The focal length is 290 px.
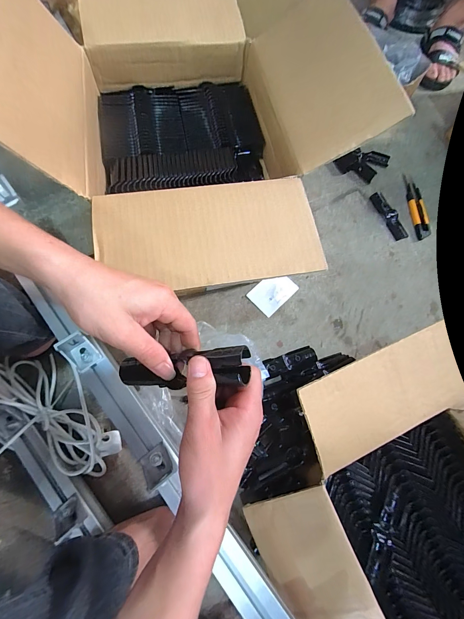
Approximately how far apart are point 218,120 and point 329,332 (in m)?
0.448

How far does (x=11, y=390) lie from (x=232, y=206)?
46.5 centimetres

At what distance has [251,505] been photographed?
0.428 m

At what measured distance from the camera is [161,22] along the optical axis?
507 millimetres

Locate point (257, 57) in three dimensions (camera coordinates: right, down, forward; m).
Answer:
(0.045, -0.443, 0.507)

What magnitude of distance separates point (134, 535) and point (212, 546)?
0.227m

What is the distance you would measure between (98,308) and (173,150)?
359mm

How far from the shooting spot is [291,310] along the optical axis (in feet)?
1.994

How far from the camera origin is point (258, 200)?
363mm

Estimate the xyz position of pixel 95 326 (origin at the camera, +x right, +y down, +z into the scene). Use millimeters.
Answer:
(-108, 13, 228)

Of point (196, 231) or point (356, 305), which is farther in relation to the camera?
point (356, 305)

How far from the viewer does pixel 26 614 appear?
0.222m

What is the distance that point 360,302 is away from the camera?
62.2 centimetres

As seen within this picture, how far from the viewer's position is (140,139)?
1.550ft

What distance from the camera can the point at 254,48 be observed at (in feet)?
1.640

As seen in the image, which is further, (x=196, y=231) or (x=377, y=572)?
(x=377, y=572)

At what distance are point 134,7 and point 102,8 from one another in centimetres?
5.3

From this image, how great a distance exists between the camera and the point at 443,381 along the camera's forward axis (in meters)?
0.421

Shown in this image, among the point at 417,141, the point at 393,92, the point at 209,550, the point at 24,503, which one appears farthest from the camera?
the point at 417,141

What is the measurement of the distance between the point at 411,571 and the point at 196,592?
387 mm

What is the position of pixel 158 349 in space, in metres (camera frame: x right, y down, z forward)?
(-0.065, 0.036, 0.256)

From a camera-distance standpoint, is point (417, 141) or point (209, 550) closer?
point (209, 550)

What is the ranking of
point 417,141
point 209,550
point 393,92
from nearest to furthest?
point 209,550 < point 393,92 < point 417,141
